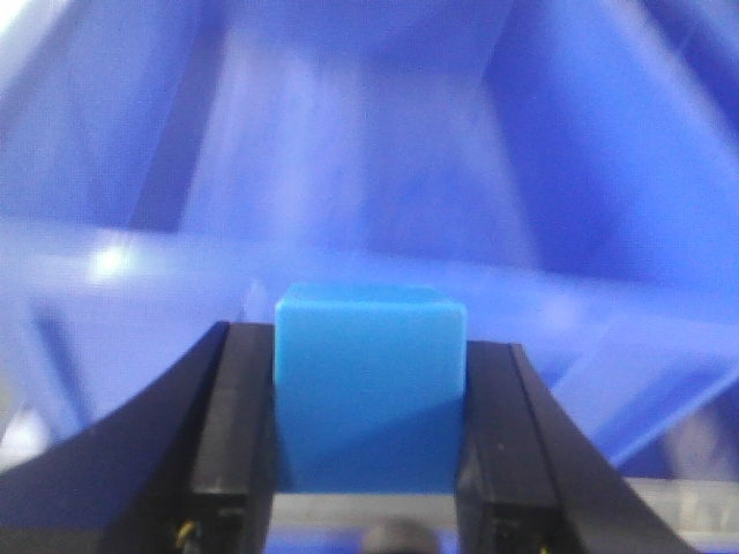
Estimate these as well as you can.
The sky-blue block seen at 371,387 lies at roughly 0.099 m from the camera.
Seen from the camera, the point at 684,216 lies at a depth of 0.309 m.
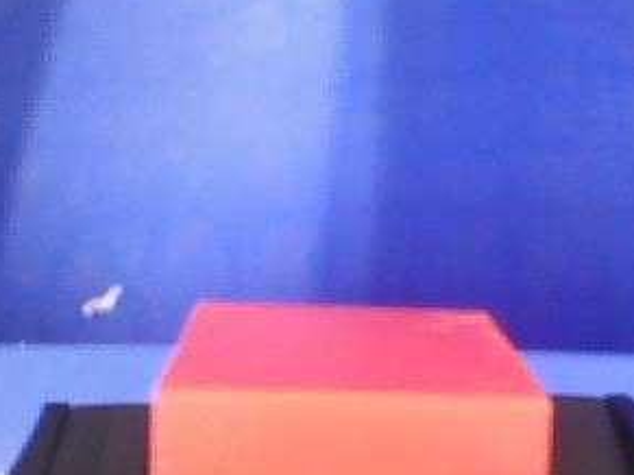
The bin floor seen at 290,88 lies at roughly 0.419 m from the camera.
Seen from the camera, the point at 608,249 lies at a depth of 0.369 m.
